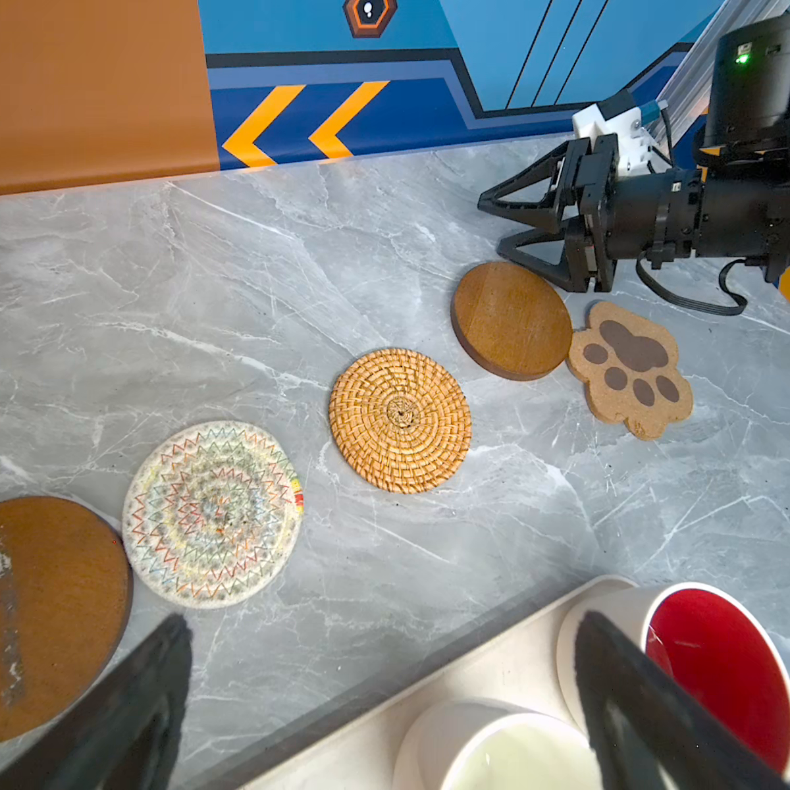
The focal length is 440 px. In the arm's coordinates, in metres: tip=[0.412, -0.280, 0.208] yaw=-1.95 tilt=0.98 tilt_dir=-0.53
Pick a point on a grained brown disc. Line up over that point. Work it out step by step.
Grained brown disc: pixel (511, 320)
Going straight down, the gripper lands at: (310, 647)
Gap right in the image: about 0.153 m
Gap up in the image: about 0.228 m
Image right, in the arm's axes = (cos(yaw), sin(yaw)) = (cos(-1.95), sin(-1.95)) = (-0.370, -0.929)
Image up, in the arm's axes = (-sin(yaw), cos(yaw)) = (0.929, -0.370)
Move = gap right * image right + gap up * image up = 0.153 * (-0.370, -0.929) + 0.228 * (0.929, -0.370) = (0.155, -0.226) m
Target = tip + move = (0.412, -0.280) + (0.155, -0.226) = (0.567, -0.506) m
Length of the move = sqrt(0.155^2 + (-0.226)^2) = 0.274 m
Lined up already (within 0.02 m)? 0.274 >= 0.02, so no
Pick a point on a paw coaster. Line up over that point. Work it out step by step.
Paw coaster: pixel (632, 369)
Going straight down, the gripper lands at: (310, 647)
Gap right in the image: about 0.267 m
Gap up in the image: about 0.198 m
Image right, in the arm's axes = (cos(yaw), sin(yaw)) = (cos(-1.95), sin(-1.95)) = (-0.370, -0.929)
Image up, in the arm's axes = (-sin(yaw), cos(yaw)) = (0.929, -0.370)
Move = gap right * image right + gap up * image up = 0.267 * (-0.370, -0.929) + 0.198 * (0.929, -0.370) = (0.085, -0.321) m
Target = tip + move = (0.412, -0.280) + (0.085, -0.321) = (0.497, -0.601) m
Length of the move = sqrt(0.085^2 + (-0.321)^2) = 0.332 m
Lined up already (within 0.02 m)? 0.332 >= 0.02, so no
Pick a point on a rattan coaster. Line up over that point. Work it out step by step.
Rattan coaster: pixel (400, 420)
Going straight down, the gripper lands at: (310, 647)
Gap right in the image: about 0.055 m
Gap up in the image: about 0.136 m
Image right, in the arm's axes = (cos(yaw), sin(yaw)) = (cos(-1.95), sin(-1.95)) = (-0.370, -0.929)
Image up, in the arm's axes = (-sin(yaw), cos(yaw)) = (0.929, -0.370)
Move = gap right * image right + gap up * image up = 0.055 * (-0.370, -0.929) + 0.136 * (0.929, -0.370) = (0.106, -0.101) m
Target = tip + move = (0.412, -0.280) + (0.106, -0.101) = (0.518, -0.381) m
Length of the move = sqrt(0.106^2 + (-0.101)^2) = 0.146 m
Lined up already (within 0.02 m)? 0.146 >= 0.02, so no
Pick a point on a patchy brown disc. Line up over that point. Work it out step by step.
Patchy brown disc: pixel (2, 618)
Going straight down, the gripper lands at: (310, 647)
Gap right in the image: about -0.157 m
Gap up in the image: about 0.014 m
Image right, in the arm's axes = (cos(yaw), sin(yaw)) = (cos(-1.95), sin(-1.95)) = (-0.370, -0.929)
Image up, in the arm's axes = (-sin(yaw), cos(yaw)) = (0.929, -0.370)
Move = gap right * image right + gap up * image up = -0.157 * (-0.370, -0.929) + 0.014 * (0.929, -0.370) = (0.071, 0.141) m
Target = tip + move = (0.412, -0.280) + (0.071, 0.141) = (0.483, -0.139) m
Length of the move = sqrt(0.071^2 + 0.141^2) = 0.158 m
Lined up already (within 0.02 m)? 0.158 >= 0.02, so no
